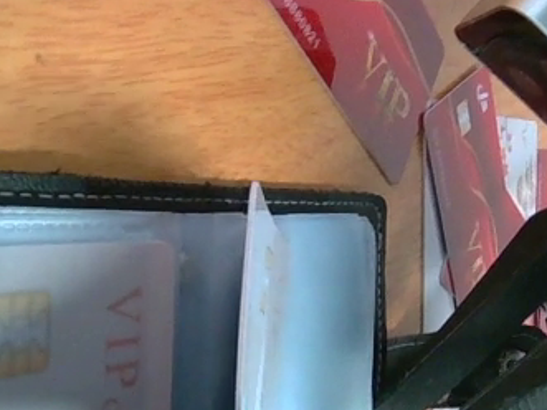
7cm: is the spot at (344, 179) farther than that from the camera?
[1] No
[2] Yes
[2]
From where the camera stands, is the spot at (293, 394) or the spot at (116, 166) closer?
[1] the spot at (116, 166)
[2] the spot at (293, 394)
[1]
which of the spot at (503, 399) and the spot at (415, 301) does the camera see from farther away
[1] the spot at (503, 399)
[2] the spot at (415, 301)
[2]
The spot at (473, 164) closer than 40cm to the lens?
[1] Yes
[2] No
[1]
